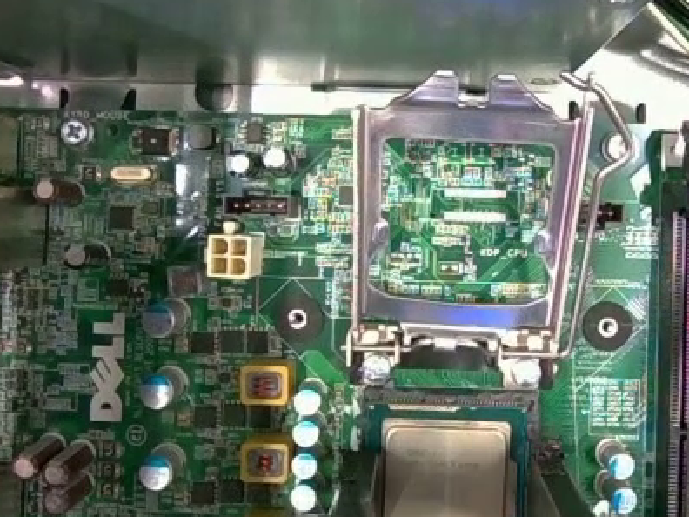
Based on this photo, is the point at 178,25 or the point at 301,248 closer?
the point at 178,25

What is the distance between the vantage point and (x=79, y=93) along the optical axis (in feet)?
0.589

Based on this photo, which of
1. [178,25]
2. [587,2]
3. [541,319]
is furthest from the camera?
[541,319]

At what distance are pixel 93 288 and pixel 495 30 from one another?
0.115 meters

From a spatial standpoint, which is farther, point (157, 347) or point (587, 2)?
point (157, 347)

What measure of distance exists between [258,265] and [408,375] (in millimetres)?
44

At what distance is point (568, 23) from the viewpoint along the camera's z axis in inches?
4.33

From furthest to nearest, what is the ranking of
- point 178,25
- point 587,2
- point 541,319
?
point 541,319 > point 178,25 > point 587,2

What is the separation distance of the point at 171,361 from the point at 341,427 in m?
0.044

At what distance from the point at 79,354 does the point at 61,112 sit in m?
0.059

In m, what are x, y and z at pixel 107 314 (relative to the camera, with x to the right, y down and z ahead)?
(-0.057, 0.013, 0.175)

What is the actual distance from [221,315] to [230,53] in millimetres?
64

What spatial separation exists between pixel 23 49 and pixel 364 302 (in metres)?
0.093

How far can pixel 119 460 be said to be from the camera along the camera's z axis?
6.97 inches

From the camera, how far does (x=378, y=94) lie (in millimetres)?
170

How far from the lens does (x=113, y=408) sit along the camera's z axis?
176 mm

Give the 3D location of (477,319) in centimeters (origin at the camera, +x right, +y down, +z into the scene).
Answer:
(3.2, 1.4, 16.2)

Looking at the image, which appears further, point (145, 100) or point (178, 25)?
point (145, 100)

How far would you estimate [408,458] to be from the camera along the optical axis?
0.536 ft

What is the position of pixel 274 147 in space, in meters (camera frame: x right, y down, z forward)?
(-0.017, -0.027, 0.165)

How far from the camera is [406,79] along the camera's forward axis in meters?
0.161

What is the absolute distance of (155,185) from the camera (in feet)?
0.567

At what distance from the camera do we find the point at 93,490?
0.584ft
